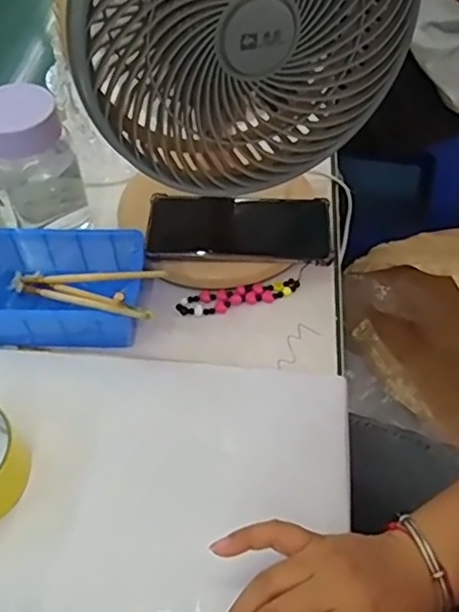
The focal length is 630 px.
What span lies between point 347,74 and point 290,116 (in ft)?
0.161

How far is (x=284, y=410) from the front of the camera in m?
0.491

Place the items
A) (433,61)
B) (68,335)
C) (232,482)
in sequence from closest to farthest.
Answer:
(232,482)
(68,335)
(433,61)

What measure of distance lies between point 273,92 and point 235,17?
2.43 inches

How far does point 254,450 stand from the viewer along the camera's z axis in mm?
479

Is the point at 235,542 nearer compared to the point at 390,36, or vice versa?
the point at 235,542

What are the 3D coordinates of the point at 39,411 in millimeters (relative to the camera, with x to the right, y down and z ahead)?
(-146, 82, 488)

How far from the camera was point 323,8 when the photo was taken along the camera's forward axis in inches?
15.39

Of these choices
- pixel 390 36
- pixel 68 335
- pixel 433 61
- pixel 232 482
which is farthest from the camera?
pixel 433 61

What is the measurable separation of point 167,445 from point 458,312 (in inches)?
25.50

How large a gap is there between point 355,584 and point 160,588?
13.6 centimetres

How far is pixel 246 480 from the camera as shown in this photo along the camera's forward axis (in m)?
0.468

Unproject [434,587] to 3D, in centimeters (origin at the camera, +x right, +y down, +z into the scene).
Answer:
(12.5, 17.2, 38.3)

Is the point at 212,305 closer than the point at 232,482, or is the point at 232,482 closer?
the point at 232,482

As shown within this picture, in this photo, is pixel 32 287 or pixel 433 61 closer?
pixel 32 287

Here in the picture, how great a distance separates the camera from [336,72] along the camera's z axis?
42.7 centimetres

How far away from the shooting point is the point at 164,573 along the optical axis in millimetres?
420

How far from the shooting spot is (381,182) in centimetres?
187.6

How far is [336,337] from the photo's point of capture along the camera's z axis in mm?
527

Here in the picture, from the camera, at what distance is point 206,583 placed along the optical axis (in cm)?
41.4

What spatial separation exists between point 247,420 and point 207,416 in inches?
1.22

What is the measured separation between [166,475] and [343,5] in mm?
341

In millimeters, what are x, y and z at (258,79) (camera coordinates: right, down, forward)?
(19, -147, 405)
